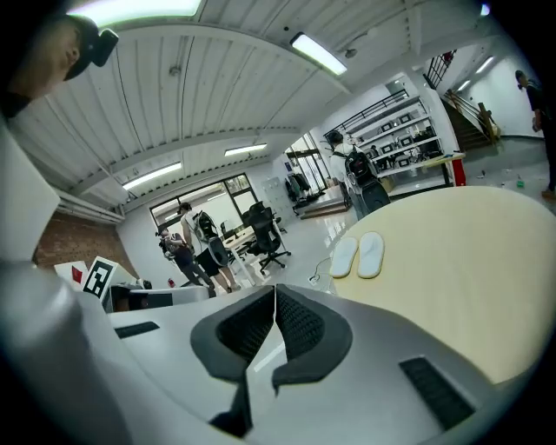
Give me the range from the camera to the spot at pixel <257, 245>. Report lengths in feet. That's 7 feet.
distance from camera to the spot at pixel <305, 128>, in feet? It's 12 feet away.
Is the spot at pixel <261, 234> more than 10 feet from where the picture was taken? no
